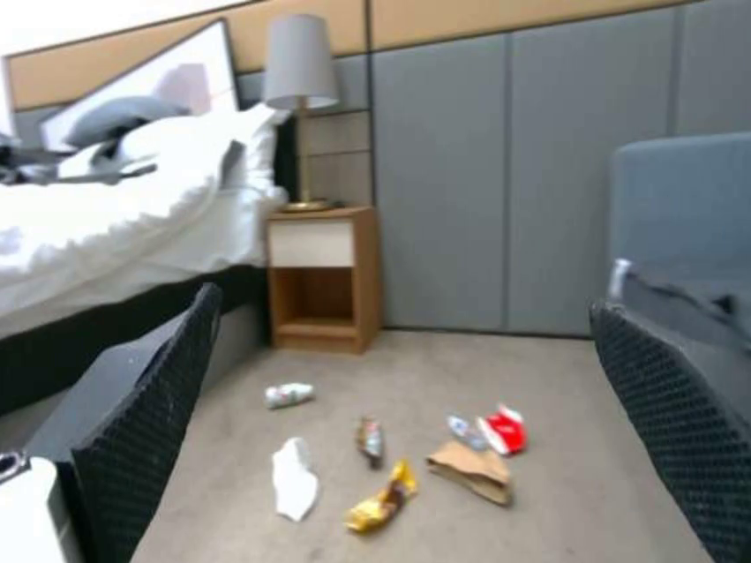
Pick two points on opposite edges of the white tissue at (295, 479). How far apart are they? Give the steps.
Actual span: about 9.8 cm
Edge pixels: (273, 479), (317, 479)
Span in the image = 317 - 273 = 44 px
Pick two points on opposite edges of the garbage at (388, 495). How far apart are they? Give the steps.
Actual span: about 16.9 cm
Edge pixels: (354, 530), (411, 473)
Span in the image = sqrt((411 - 354)^2 + (530 - 473)^2) = 81 px
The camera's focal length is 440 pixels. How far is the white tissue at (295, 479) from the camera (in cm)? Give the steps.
Distance = focal length * actual span / span in the image = 440 * 9.8 / 44 = 98.0 cm
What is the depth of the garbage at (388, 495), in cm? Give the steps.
Distance = focal length * actual span / span in the image = 440 * 16.9 / 81 = 91.8 cm
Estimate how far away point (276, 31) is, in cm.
162.2
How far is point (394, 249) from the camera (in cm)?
187.6
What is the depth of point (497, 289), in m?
1.80
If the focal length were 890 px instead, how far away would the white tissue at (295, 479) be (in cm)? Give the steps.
Distance = focal length * actual span / span in the image = 890 * 9.8 / 44 = 198.2 cm
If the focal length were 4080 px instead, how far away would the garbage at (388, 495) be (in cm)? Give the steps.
Distance = focal length * actual span / span in the image = 4080 * 16.9 / 81 = 851.3 cm
